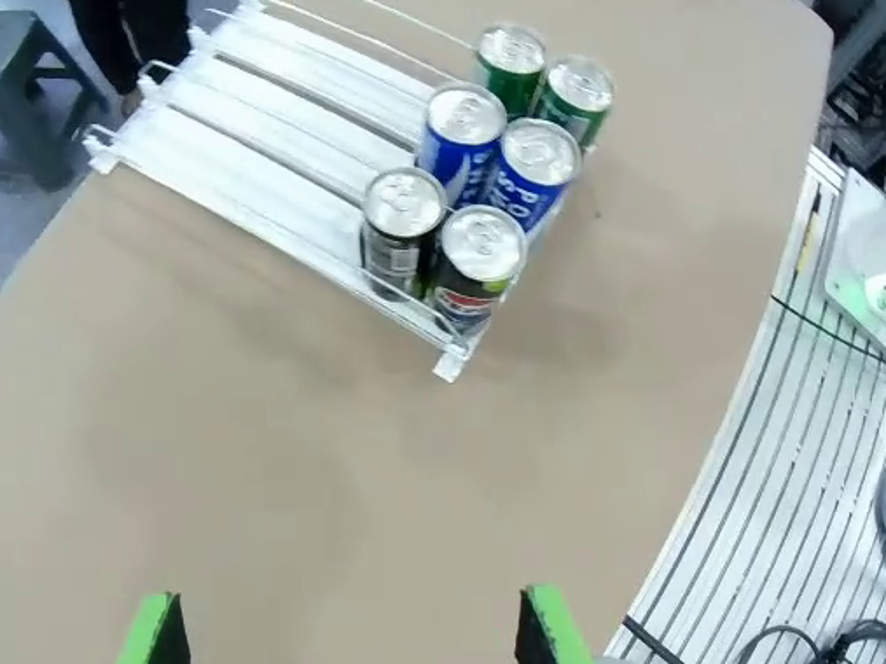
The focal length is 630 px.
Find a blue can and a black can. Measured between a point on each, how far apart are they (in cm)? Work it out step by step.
Blue can: at (465, 119), depth ≈ 37.2 cm
Black can: at (404, 203), depth ≈ 38.0 cm
Gap across the image ≈ 7.0 cm
Depth gap = 38.0 - 37.2 = 0.8 cm
Straight-line distance = √(gap across the image² + depth gap²) = √(7.0² + 0.8²) = 7.0 cm
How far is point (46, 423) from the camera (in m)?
0.480
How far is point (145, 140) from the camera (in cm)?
52.2
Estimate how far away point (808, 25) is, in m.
0.581
